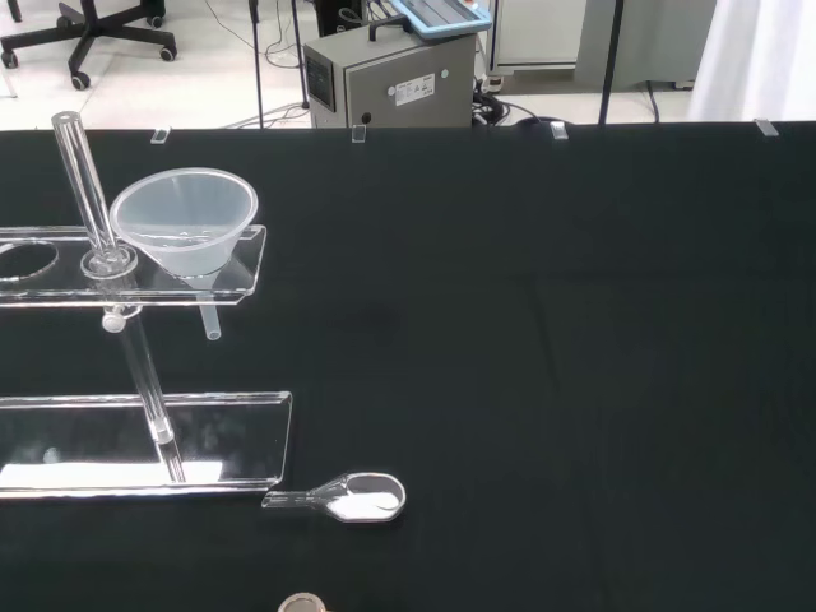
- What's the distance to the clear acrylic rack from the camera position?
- 63.2 cm
